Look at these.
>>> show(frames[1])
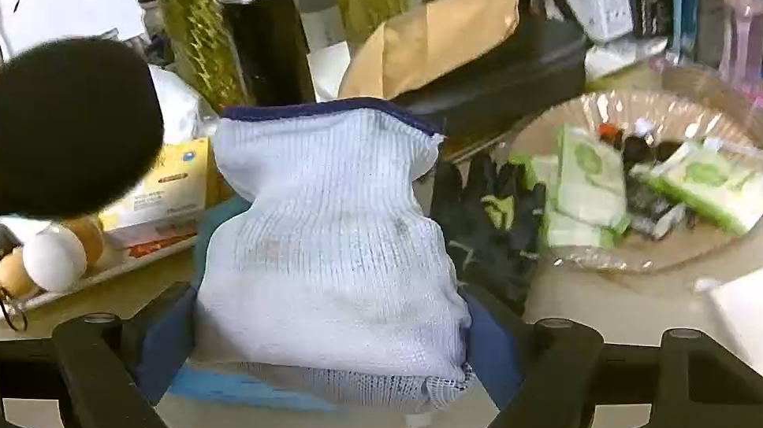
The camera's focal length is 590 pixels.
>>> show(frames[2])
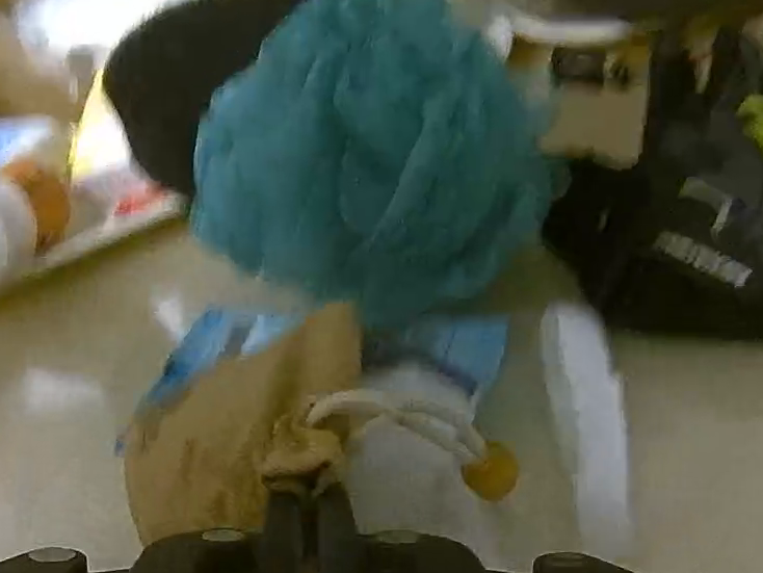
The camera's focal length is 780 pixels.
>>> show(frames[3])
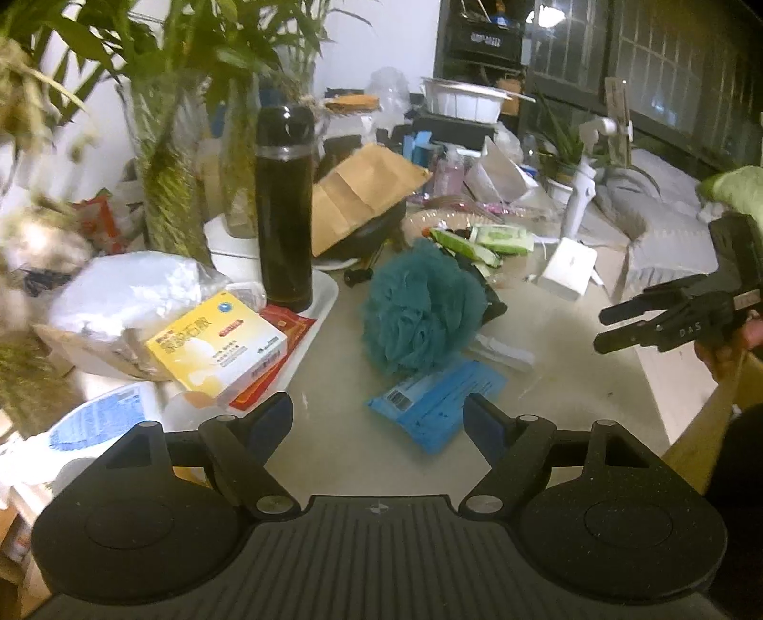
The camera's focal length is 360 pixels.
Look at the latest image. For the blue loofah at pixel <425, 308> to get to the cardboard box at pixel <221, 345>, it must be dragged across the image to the left.
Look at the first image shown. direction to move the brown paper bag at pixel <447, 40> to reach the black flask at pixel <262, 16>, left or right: left
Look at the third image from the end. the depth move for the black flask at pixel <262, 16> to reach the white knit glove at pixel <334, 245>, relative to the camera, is closer
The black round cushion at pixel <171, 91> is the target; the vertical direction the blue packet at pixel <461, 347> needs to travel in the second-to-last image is up.
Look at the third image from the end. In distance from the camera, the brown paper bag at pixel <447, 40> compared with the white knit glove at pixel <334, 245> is farther.
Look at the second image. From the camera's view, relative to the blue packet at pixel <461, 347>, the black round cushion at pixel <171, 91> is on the left.
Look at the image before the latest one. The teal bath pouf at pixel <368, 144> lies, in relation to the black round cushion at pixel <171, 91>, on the right side of it in the image.
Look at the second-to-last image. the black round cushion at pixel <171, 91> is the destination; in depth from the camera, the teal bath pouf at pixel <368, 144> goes farther
